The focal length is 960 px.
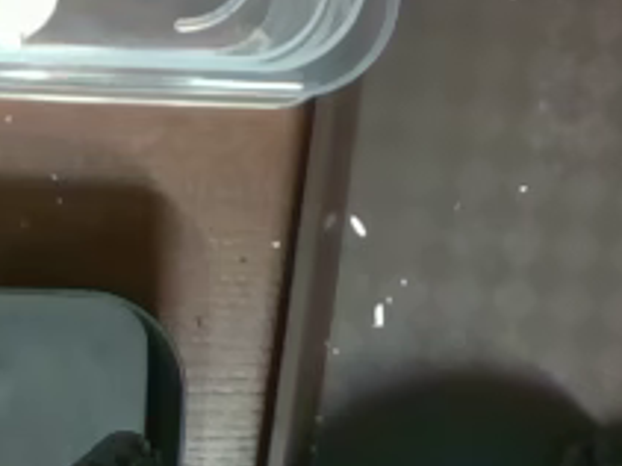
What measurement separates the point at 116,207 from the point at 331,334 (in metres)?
0.072

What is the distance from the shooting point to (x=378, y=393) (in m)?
0.289

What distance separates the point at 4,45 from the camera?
0.241 metres

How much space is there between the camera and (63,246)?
27.5cm

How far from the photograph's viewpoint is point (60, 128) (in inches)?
10.66

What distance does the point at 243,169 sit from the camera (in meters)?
0.279

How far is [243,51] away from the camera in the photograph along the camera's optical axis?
0.270 m

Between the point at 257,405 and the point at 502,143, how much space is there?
10.6 centimetres

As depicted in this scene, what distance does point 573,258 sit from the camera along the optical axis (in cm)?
29.3

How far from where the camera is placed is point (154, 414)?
0.923ft

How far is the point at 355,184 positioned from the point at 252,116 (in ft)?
0.118

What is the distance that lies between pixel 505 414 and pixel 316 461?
0.059 m

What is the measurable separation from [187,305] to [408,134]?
0.266 ft

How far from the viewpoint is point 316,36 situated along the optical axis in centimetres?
19.5

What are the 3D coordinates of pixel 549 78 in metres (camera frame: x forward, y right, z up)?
(0.285, 0.073, 0.047)

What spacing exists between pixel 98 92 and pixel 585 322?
0.161m

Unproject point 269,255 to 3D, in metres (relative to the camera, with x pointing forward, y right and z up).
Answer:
(0.283, -0.012, -0.006)

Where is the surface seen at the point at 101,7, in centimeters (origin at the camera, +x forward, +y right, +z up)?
(26.5, -5.8, 6.3)
